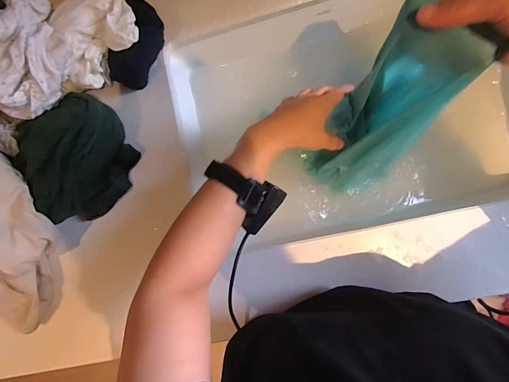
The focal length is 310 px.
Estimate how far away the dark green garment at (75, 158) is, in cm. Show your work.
Edges: (46, 111), (106, 213)
Actual size: about 17.1 cm
Size in the image = sqrt((106 - 46)^2 + (213 - 111)^2) = 118 px
Depth = focal length * actual size / size in the image = 310 * 17.1 / 118 = 44.9 cm
